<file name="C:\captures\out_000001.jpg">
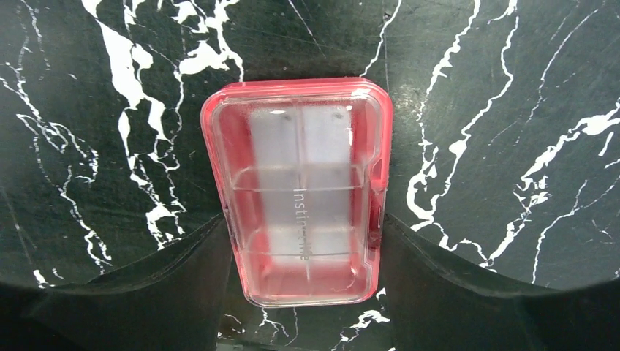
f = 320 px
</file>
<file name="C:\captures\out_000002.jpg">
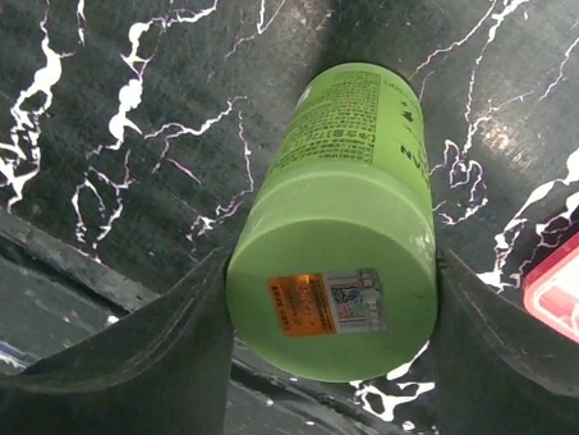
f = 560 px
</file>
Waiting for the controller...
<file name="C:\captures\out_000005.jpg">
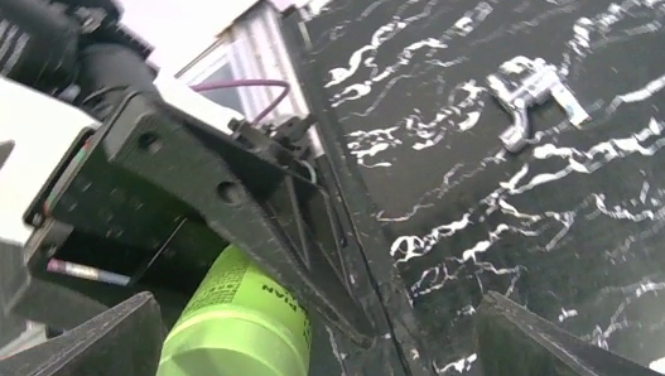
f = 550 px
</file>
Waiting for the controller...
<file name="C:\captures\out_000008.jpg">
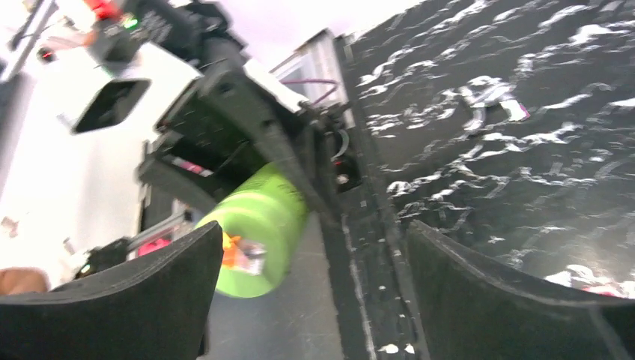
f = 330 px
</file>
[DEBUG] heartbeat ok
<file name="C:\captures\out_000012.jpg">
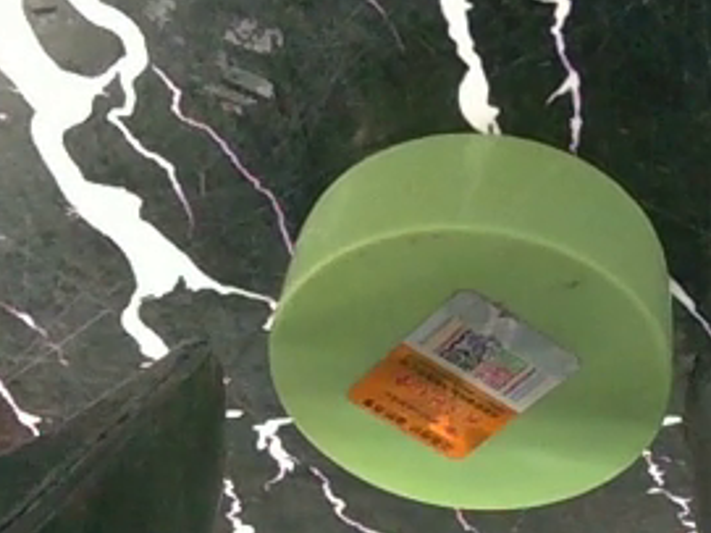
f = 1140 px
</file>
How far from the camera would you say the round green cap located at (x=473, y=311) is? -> Around 0.131 m
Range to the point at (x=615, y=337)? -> Around 0.130 m
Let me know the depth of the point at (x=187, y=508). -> Around 0.131 m
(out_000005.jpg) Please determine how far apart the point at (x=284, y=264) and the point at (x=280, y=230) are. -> Around 0.017 m
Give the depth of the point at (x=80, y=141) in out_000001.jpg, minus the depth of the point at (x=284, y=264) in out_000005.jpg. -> -0.060 m
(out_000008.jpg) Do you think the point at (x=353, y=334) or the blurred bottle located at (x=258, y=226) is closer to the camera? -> The blurred bottle located at (x=258, y=226)
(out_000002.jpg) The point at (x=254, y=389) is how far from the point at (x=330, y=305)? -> Around 0.206 m
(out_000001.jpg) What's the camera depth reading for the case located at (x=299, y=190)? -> Around 0.140 m
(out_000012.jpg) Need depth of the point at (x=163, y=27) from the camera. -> Around 0.134 m
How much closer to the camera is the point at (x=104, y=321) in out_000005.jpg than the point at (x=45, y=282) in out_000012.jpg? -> 0.050 m
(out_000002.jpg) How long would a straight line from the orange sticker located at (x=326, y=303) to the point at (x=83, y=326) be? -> Around 0.222 m
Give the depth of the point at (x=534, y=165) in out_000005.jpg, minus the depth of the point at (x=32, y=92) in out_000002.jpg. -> 0.309 m
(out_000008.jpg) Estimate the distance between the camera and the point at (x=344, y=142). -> Around 0.655 m
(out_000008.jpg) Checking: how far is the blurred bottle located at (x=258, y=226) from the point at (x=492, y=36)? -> Around 0.583 m
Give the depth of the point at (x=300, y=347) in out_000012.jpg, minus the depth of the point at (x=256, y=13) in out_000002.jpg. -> -0.060 m
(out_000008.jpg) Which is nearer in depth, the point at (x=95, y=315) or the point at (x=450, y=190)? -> The point at (x=95, y=315)
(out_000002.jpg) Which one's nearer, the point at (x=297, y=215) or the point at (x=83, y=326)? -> The point at (x=297, y=215)
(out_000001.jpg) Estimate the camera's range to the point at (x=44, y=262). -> Around 0.186 m
